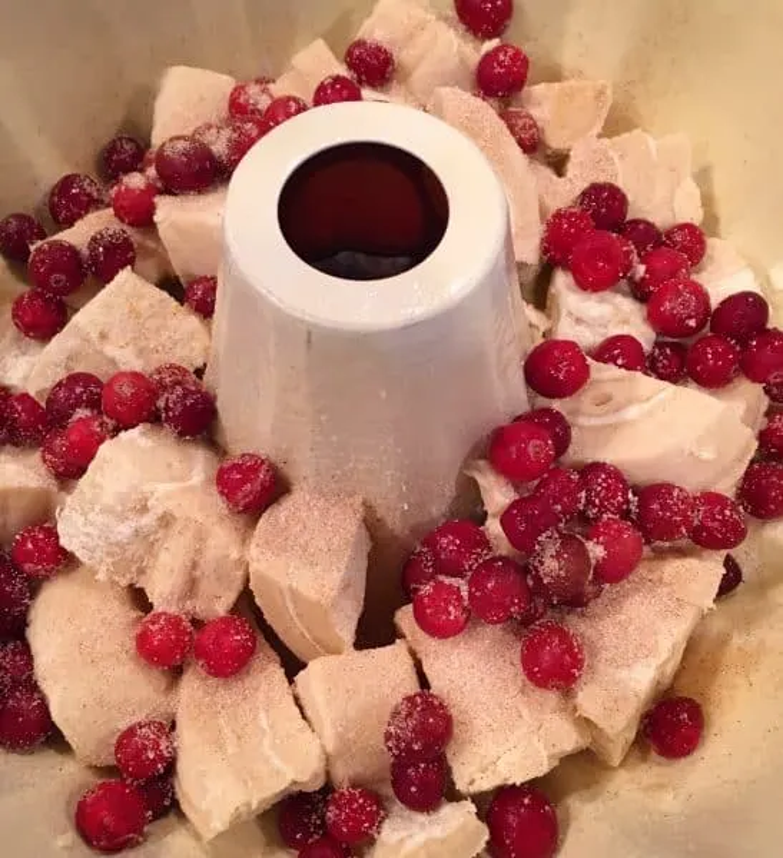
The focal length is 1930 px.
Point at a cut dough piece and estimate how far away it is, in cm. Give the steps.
Position in the image: (241, 744)
Edge pixels: (216, 835), (265, 641)
Span in the image = √((265 − 216)² + (835 − 641)²) = 200 px
Real span ≈ 4.4 cm
Distance = focal length × real span / span in the image = 1930 × 4.4 / 200 = 42.5 cm
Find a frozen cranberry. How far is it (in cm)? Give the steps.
Position in the image: (418, 728)
Edge pixels: (397, 758), (438, 697)
Span in the image = √((438 − 397)² + (758 − 697)²) = 73 px
Real span ≈ 1.6 cm
Distance = focal length × real span / span in the image = 1930 × 1.6 / 73 = 42.3 cm
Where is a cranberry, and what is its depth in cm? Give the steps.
Position in the image: (112, 817)
Edge pixels: (89, 845), (133, 787)
Span in the image = √((133 − 89)² + (845 − 787)²) = 73 px
Real span ≈ 1.6 cm
Distance = focal length × real span / span in the image = 1930 × 1.6 / 73 = 42.3 cm
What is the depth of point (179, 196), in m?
0.49
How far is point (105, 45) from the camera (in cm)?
52.3
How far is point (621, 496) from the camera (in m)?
0.45
